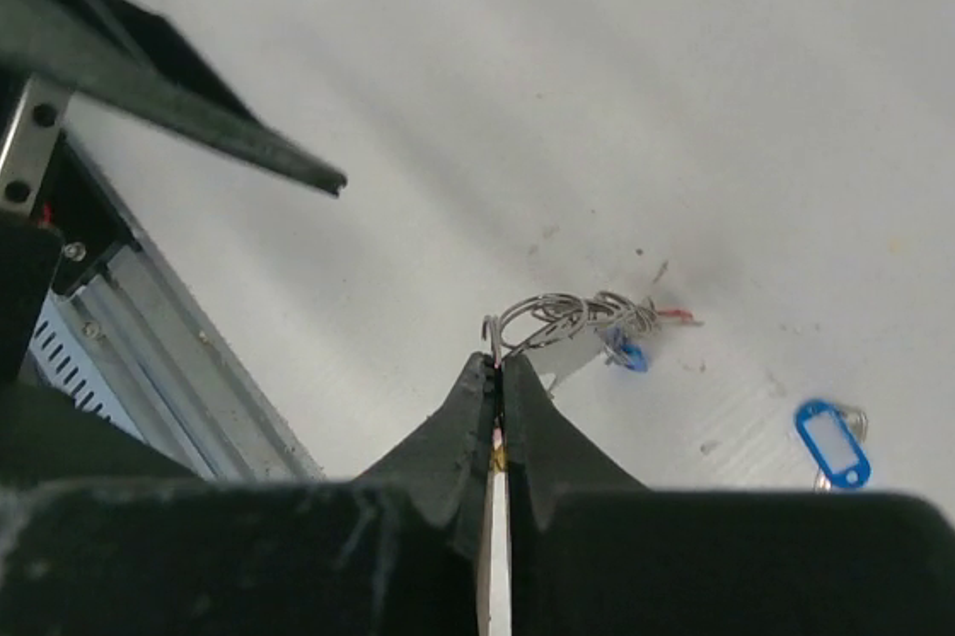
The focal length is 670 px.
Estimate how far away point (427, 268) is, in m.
0.402
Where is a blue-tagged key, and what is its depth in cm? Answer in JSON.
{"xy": [824, 432], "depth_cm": 33.9}
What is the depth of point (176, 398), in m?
0.439
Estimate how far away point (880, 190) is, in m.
0.345
